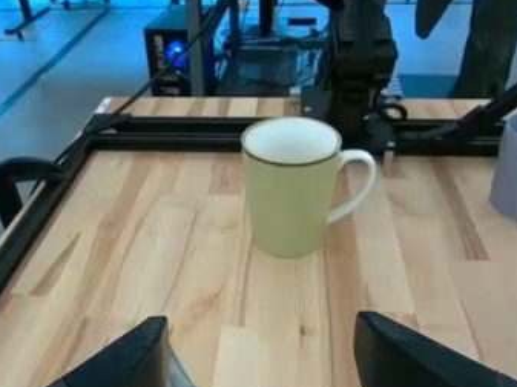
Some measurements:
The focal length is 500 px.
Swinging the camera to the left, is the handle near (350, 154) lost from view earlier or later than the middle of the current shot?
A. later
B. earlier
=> B
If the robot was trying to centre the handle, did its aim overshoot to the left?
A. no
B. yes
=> B
